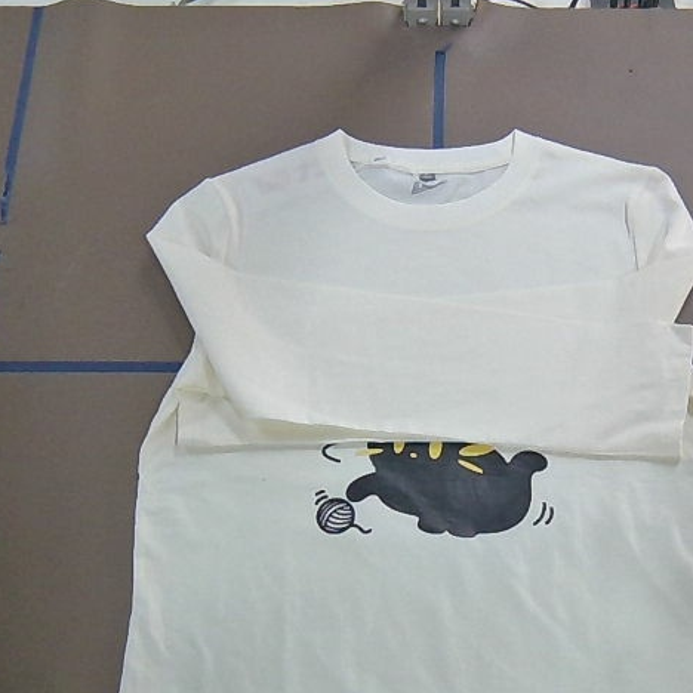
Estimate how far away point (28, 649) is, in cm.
80.8
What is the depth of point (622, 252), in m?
0.935
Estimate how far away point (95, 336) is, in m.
0.903
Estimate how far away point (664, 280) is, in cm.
90.2
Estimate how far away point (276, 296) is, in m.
0.920
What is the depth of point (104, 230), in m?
0.941
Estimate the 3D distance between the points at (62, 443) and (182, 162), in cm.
29.9
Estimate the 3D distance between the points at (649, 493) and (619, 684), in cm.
16.1
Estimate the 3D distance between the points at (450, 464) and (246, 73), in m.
0.463
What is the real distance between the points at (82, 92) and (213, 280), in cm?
26.2
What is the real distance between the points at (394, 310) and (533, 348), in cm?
12.7
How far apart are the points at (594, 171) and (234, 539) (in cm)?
47.5
